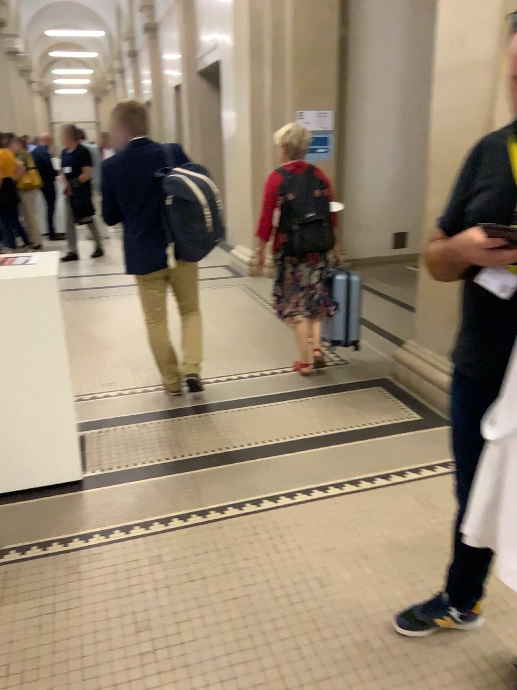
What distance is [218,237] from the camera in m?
3.20

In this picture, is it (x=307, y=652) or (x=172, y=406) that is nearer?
(x=307, y=652)

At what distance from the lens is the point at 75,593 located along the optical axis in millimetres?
2047

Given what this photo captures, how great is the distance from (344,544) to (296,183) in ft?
6.92

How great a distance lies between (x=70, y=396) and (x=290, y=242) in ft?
5.29

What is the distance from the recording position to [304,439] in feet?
10.1

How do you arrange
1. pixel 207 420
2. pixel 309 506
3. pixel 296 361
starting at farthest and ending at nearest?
pixel 296 361 > pixel 207 420 > pixel 309 506

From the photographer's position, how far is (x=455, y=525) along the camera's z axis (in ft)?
5.73

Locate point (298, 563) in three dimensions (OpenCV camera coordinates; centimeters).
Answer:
(15, 83, 217)

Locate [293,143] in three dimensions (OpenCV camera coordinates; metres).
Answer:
(0.21, -1.22, 3.50)

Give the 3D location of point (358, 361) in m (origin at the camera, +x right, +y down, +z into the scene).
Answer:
(0.70, 0.13, 4.11)

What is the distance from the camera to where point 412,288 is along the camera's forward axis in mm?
4473

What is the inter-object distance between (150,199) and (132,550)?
182cm

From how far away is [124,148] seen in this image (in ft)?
10.4

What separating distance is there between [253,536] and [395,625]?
665 millimetres

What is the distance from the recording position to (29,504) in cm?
251

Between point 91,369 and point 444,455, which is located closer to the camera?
point 444,455

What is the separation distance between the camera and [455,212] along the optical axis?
1483 millimetres

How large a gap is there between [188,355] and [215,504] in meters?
1.21

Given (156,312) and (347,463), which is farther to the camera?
(156,312)

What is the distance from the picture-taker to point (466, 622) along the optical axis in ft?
6.06

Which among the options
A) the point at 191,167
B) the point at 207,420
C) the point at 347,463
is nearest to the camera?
the point at 347,463

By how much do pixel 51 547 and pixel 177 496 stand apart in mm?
564
